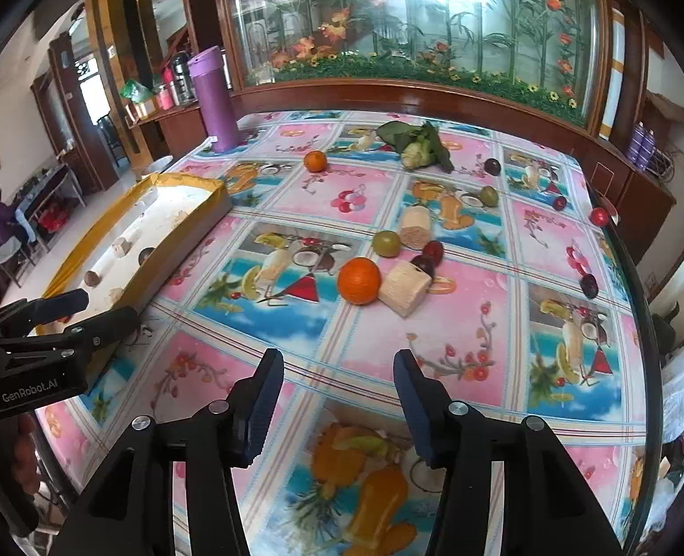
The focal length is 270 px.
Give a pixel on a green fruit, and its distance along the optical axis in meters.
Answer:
(387,242), 0.232 meters

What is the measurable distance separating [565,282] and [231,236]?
0.36 metres

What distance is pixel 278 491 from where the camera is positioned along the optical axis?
0.13m

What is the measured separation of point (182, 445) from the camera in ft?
0.20

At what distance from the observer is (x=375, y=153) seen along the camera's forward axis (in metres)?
0.39

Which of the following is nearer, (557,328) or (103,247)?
(557,328)

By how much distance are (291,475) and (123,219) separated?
407mm

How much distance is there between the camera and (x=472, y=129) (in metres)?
0.40

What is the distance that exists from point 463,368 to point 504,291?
8.7 cm

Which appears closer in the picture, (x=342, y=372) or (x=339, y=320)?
(x=342, y=372)

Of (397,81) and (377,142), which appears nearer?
(377,142)

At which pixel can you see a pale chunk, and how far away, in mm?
[404,287], 184 mm

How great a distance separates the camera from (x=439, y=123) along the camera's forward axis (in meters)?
0.42

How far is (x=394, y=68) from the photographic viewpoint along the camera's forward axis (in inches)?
36.55

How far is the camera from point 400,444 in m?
0.14

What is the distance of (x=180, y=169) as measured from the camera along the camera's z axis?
0.43 m

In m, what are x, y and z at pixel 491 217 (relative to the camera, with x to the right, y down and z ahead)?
(0.176, -0.071, 0.280)

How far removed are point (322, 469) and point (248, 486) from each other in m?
0.05

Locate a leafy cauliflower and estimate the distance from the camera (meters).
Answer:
(419,149), 0.327 meters

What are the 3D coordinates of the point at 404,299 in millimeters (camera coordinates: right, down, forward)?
(43, 15, 185)
